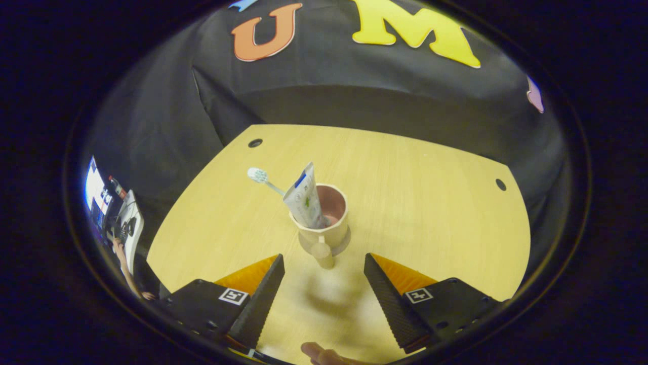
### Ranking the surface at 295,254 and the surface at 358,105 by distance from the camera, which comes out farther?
The surface at 358,105.

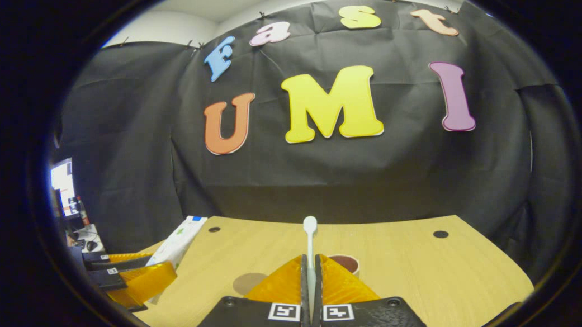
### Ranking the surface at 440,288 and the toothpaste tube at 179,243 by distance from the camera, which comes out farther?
The toothpaste tube at 179,243.

